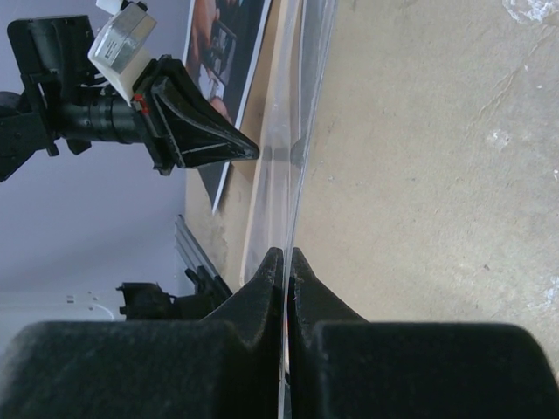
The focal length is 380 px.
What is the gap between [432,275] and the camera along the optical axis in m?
0.237

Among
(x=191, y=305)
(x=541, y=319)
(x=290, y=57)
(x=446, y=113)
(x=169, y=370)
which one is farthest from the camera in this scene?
(x=191, y=305)

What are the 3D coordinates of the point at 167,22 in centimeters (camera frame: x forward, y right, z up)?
(69.3, -20.3, 33.9)

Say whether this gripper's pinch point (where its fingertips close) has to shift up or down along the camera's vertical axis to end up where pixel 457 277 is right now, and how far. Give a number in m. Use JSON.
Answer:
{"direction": "down", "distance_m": 0.022}

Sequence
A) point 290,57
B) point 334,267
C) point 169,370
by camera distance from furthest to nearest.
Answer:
point 290,57 → point 334,267 → point 169,370

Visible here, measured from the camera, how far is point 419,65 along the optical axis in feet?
0.779

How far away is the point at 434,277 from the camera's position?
0.235 metres

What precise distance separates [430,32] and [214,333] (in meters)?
0.248

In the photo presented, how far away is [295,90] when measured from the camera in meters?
0.370

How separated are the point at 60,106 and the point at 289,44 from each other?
23.5cm

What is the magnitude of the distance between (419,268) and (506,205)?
0.071 metres

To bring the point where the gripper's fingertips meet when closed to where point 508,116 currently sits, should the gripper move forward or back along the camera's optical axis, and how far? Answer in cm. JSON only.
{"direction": "forward", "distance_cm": 4.0}

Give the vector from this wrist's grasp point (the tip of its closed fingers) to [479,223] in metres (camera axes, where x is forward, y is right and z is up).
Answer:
(0.057, 0.109, 0.010)

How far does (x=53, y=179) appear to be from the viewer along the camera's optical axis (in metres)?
0.705

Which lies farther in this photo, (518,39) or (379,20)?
(379,20)

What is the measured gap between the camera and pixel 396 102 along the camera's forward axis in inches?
10.13

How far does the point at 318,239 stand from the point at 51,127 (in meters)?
0.289

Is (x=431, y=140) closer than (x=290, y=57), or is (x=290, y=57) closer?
(x=431, y=140)

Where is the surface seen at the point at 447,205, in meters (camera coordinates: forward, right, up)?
(0.225, 0.101, 0.002)

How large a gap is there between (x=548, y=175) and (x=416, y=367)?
0.186 m

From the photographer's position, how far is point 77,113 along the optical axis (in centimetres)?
38.0

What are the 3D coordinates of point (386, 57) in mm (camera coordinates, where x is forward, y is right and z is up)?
(263, 75, 106)

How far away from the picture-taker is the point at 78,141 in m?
0.417

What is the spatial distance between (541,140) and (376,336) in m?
0.189

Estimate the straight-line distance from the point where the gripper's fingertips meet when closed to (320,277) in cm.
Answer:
20.9

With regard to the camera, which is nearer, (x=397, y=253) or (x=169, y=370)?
(x=169, y=370)

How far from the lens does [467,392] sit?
0.096 feet
